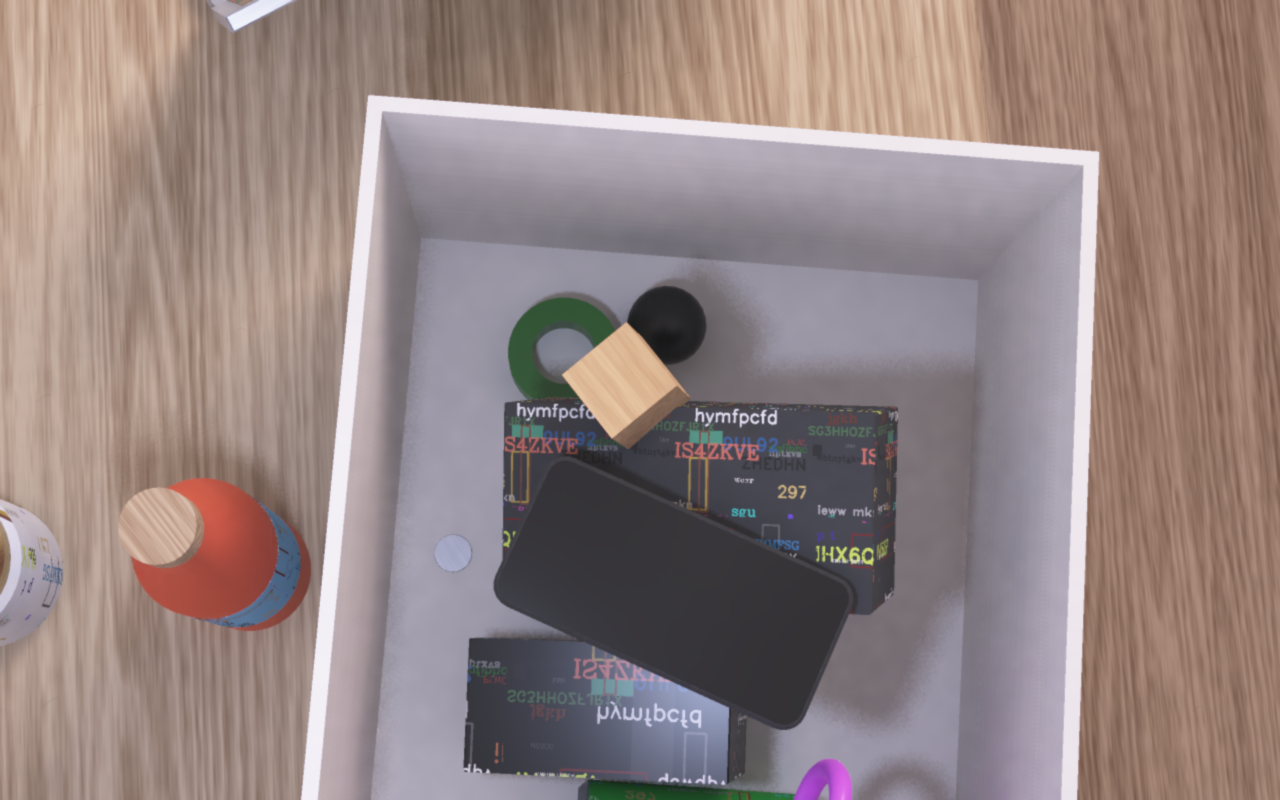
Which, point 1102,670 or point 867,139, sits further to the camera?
point 1102,670

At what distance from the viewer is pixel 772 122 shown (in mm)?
1053

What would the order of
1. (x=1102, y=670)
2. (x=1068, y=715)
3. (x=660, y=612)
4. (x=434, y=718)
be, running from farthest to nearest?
(x=1102, y=670) → (x=434, y=718) → (x=660, y=612) → (x=1068, y=715)

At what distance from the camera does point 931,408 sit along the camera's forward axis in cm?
102.9

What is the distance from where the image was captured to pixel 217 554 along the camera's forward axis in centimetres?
83.0

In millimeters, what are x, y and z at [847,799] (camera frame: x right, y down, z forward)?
(87, 167, 843)

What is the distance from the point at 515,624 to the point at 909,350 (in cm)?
24.4

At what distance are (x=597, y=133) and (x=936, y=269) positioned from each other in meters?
0.260

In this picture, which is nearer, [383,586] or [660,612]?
[660,612]

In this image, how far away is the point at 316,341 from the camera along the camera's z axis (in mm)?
1027

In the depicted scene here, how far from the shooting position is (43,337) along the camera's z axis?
1.022 meters

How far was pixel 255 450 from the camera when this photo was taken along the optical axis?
101.7 cm

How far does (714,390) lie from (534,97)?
0.593 ft

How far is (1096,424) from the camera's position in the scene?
1867 millimetres

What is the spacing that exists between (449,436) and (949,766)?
29.9cm

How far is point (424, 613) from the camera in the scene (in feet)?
3.293

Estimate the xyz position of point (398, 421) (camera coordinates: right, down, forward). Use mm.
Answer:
(-118, 11, 986)

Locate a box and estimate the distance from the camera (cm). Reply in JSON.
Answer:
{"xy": [591, 717], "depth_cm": 91.7}
